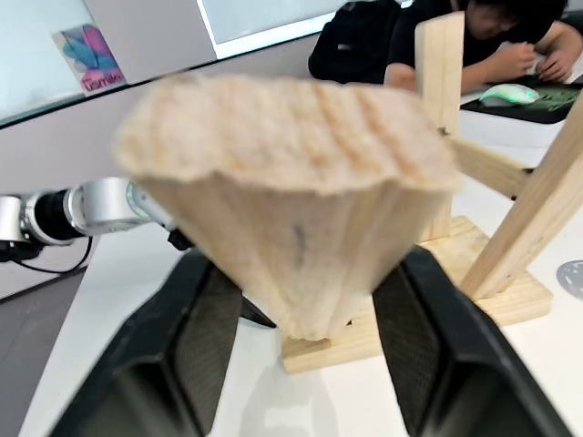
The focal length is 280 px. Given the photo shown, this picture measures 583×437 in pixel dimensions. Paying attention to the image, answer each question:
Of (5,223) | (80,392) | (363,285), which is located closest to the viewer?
(80,392)

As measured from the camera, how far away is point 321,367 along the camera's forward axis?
0.25 metres

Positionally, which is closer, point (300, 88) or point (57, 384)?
point (300, 88)

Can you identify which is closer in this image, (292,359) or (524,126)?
(292,359)

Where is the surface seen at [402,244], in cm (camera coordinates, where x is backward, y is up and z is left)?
(-6.2, -0.3, -2.4)

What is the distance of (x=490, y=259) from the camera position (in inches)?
7.53

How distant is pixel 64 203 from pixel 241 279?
315 millimetres

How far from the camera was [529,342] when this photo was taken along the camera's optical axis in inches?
8.96

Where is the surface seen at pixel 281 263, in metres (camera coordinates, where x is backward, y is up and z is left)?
(-0.062, -0.007, 0.003)

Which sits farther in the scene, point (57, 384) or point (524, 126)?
point (524, 126)

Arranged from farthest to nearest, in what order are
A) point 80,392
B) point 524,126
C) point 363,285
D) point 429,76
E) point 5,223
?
point 524,126, point 5,223, point 429,76, point 363,285, point 80,392

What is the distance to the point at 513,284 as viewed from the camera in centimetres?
25.1

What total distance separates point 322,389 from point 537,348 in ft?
0.58

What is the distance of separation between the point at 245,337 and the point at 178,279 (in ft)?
0.82

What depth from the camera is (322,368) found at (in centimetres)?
24.8

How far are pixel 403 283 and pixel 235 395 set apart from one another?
0.24m

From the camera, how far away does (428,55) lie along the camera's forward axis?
0.678ft

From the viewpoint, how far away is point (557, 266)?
0.916ft

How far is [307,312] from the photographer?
9.2cm

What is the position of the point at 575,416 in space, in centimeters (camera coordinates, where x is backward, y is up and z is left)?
(-18.1, -12.6, -19.1)

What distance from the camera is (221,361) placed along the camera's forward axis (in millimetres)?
74

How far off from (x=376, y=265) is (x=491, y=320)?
0.03 meters

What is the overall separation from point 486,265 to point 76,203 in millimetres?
380
